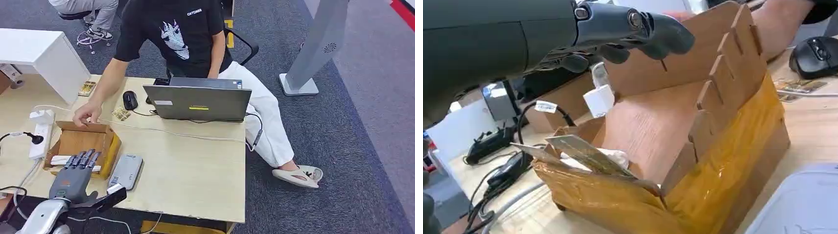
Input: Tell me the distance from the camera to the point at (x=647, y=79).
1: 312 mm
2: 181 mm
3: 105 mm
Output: 1: 312 mm
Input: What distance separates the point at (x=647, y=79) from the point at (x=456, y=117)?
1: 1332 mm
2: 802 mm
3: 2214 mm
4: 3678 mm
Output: 1: 1332 mm
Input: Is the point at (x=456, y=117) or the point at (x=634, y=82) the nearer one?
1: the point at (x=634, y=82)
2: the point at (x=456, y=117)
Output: 1: the point at (x=634, y=82)
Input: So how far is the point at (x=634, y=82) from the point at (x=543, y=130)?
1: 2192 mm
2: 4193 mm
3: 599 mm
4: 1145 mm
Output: 3: 599 mm
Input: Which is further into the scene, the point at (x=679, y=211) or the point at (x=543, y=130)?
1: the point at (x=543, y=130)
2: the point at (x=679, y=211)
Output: 1: the point at (x=543, y=130)
